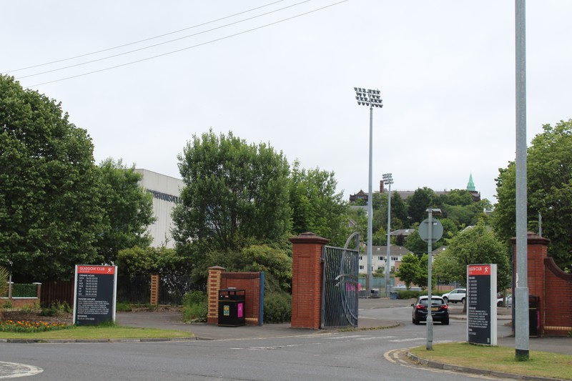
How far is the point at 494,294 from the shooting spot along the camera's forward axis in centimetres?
1820

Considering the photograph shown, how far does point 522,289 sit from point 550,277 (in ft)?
32.7

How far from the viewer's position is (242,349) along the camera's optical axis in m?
16.5

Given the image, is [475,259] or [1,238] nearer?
[1,238]

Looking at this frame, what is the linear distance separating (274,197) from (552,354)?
67.7ft

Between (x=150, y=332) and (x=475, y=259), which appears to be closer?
(x=150, y=332)

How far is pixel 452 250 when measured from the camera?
45906 mm

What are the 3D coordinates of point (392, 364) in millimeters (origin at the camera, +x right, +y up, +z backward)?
(2314, -3777, -14016)

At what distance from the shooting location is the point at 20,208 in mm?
24938

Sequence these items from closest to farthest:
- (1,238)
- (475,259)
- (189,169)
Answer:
(1,238) < (189,169) < (475,259)

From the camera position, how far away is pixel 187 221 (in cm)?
3509

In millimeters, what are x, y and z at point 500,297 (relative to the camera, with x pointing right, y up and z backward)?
(20721, -10274, -62438)

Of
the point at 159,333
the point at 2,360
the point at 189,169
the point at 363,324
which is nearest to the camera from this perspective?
the point at 2,360

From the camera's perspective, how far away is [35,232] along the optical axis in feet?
81.9

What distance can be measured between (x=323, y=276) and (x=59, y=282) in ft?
45.8

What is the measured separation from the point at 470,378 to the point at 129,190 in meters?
36.0

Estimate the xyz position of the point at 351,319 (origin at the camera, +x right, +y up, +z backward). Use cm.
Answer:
(274, -538, -2708)

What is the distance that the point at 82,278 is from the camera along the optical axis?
2316 cm

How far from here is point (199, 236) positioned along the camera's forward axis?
3528cm

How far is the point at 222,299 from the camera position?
25.3m

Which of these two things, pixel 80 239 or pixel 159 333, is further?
pixel 80 239

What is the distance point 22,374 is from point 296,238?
1518 centimetres

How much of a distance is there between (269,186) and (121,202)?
13.5m
